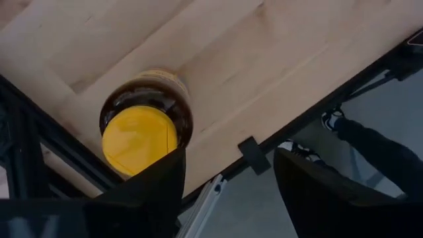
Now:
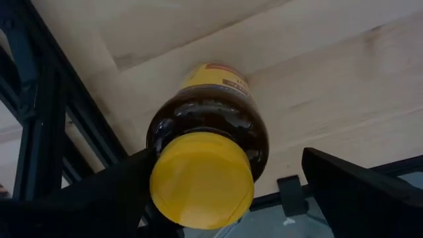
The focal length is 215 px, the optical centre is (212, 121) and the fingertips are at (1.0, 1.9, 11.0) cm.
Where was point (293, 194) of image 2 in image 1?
[255, 154]
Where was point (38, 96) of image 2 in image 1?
[11, 129]
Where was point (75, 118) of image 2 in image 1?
[51, 145]
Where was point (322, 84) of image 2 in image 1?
[240, 57]
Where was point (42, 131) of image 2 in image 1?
[23, 158]
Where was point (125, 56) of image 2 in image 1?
[78, 81]
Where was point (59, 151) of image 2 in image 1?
[43, 177]
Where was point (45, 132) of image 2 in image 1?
[26, 159]
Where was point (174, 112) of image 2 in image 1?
[113, 103]
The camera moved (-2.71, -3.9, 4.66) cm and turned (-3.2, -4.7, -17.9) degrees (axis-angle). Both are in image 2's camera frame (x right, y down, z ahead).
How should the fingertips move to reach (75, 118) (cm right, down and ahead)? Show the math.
In image 1: (51, 145)
Lens distortion: small
Corrected for the turn = (51, 145) rotated by (3.2, 4.7, 17.9) degrees = (79, 87)
Parallax in y = 87 - 118 = -31 px
Pixels from centre = 87 - 121 = -34 px
Depth = (focal length × move down - pixels from centre × move ahead) / parallax = (215 × (-3.9) - (-34) × 4.66) / (-31) = (-838.5 - (-158.44)) / (-31) = -680.06 / (-31) = 21.9 cm
Right of the camera = (x - centre x) × depth / focal length = (75 - 212) × 21.9 / 215 = -14.0 cm
Down from the camera = (y - centre y) × depth / focal length = (118 - 121) × 21.9 / 215 = -0.3 cm
From the fingertips = (right, down, depth) - fingertips = (-14.0, -0.3, 21.9) - (1.0, 1.9, 11.0) = (-15.0, -2.2, 10.9) cm
Is that point where the fingertips would close? no
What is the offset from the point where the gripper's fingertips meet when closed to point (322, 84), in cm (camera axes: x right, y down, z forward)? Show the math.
In image 1: (240, 57)
Lens distortion: small
Corrected for the turn = (240, 57) rotated by (3.2, 4.7, 17.9) degrees = (280, 58)
Parallax in x = 280 - 322 = -42 px
Pixels from centre = 280 - 212 = 68 px
Depth = (focal length × move right - pixels from centre × move ahead) / parallax = (215 × (-2.71) - 68 × 4.66) / (-42) = (-582.65 - 316.88) / (-42) = -899.53 / (-42) = 21.4 cm
Right of the camera = (x - centre x) × depth / focal length = (322 - 212) × 21.4 / 215 = 10.9 cm
Down from the camera = (y - centre y) × depth / focal length = (84 - 121) × 21.4 / 215 = -3.7 cm
From the fingertips = (right, down, depth) - fingertips = (10.9, -3.7, 21.4) - (1.0, 1.9, 11.0) = (9.9, -5.6, 10.4) cm
Is that point where the fingertips would close? no
